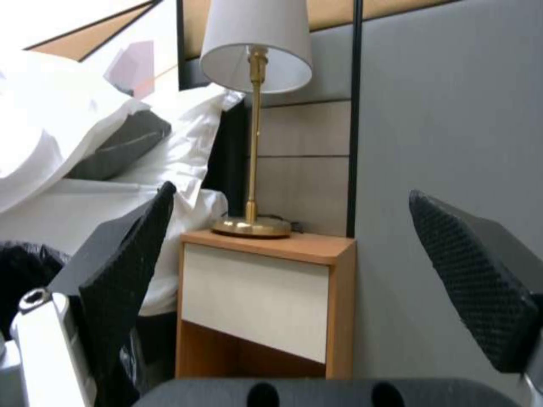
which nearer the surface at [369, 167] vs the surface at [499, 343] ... surface at [499, 343]
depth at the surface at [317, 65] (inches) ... 32.9
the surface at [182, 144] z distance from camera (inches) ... 31.4
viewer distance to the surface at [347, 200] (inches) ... 31.2
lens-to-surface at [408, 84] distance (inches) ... 28.2
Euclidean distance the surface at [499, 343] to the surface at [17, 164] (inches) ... 21.5
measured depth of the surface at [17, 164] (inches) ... 15.7
